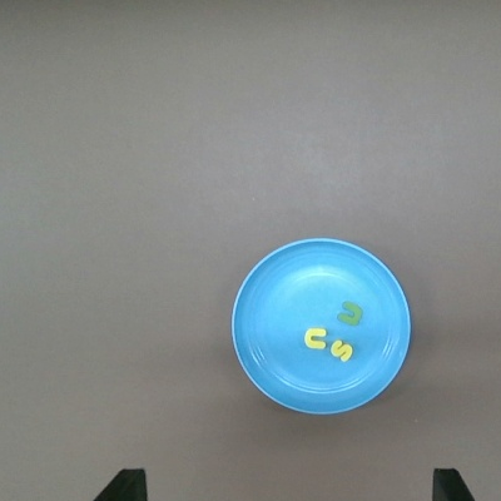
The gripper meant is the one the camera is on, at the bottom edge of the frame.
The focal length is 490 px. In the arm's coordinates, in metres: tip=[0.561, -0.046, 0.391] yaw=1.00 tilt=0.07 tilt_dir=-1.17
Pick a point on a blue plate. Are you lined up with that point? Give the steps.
Blue plate: at (282, 367)
Where the gripper would land: (327, 299)
Error right in the picture ≈ -0.053 m
Error up in the picture ≈ -0.078 m
Picture right, in the arm's axes = (cos(yaw), sin(yaw)) = (cos(1.00), sin(1.00)) = (0.540, 0.841)
Picture up, in the arm's axes = (-sin(yaw), cos(yaw)) = (-0.841, 0.540)
Move = error right × picture right + error up × picture up = -0.053 × (0.540, 0.841) + (-0.078) × (-0.841, 0.540) = (0.037, -0.087) m
New position = tip + move = (0.561, -0.046) + (0.037, -0.087) = (0.598, -0.133) m
Distance to move = √(0.037² + (-0.087)²) = 0.095 m
Lined up (within 0.02 m)? 0.095 ≥ 0.02, so no
